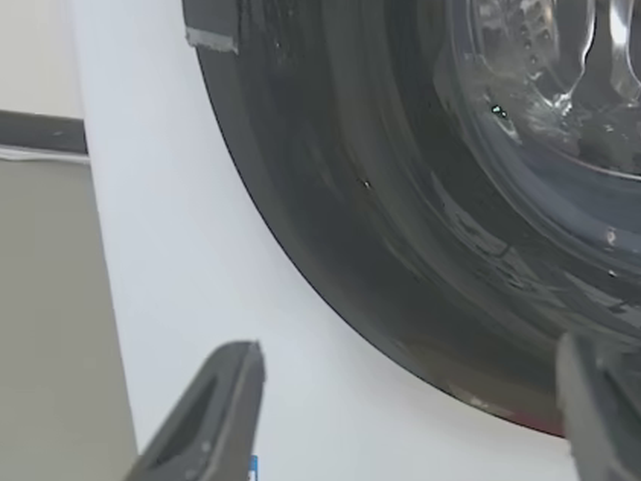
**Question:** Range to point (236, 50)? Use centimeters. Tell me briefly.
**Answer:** Point (236, 50) lies at roughly 31.6 cm from the camera.

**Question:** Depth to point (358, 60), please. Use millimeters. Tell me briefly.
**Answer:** The range from the camera to point (358, 60) is 328 mm.

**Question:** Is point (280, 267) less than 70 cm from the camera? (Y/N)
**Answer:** Y.

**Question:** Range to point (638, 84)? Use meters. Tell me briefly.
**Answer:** The z-distance from the camera to point (638, 84) is 0.369 m.

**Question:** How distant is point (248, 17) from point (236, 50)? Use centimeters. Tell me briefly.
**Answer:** The distance from point (236, 50) to point (248, 17) is 1.4 cm.

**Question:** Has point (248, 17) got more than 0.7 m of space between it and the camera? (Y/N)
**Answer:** N.

